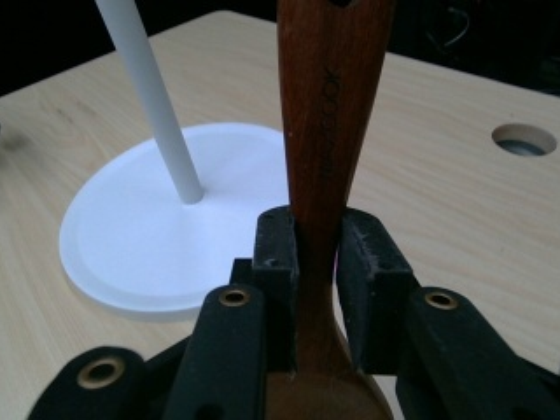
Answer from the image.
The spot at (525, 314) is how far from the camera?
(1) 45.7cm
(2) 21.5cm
2
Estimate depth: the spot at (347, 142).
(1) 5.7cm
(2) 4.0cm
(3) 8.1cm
3
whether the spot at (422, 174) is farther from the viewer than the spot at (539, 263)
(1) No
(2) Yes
2
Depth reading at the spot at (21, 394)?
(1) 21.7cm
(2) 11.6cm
1
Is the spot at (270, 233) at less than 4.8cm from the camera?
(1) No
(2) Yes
1
